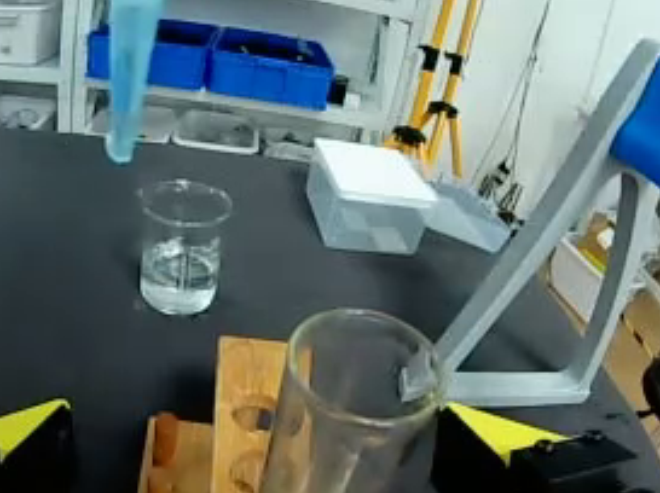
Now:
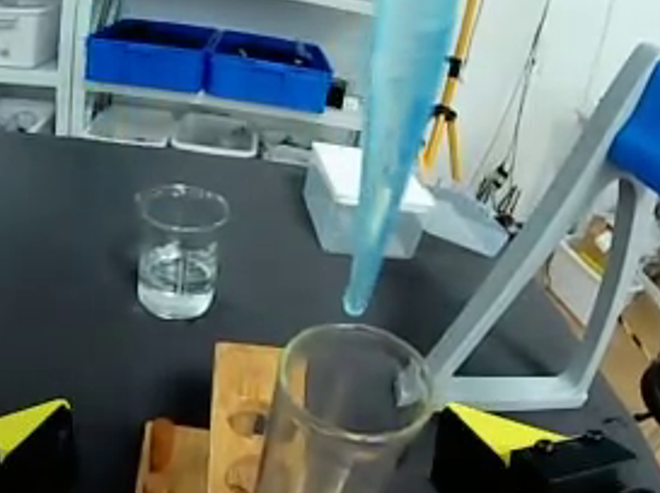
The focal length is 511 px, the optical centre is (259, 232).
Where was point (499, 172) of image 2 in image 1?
[500, 169]
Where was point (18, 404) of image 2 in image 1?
[18, 404]
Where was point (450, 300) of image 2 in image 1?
[452, 297]
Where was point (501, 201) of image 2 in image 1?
[503, 198]
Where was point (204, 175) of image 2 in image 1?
[206, 170]
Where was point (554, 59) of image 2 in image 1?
[556, 56]
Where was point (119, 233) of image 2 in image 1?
[121, 229]
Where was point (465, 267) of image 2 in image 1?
[467, 263]
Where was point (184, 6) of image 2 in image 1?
[186, 3]
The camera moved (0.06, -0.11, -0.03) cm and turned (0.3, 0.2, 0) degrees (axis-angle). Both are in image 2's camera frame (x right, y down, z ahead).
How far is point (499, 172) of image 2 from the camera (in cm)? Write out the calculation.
In image 1: (500, 169)
Lens distortion: too large to triangulate
Depth ≈ 239.6 cm
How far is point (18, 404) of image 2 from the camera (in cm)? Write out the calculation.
In image 1: (18, 404)
Lens distortion: too large to triangulate
Depth ≈ 27.5 cm
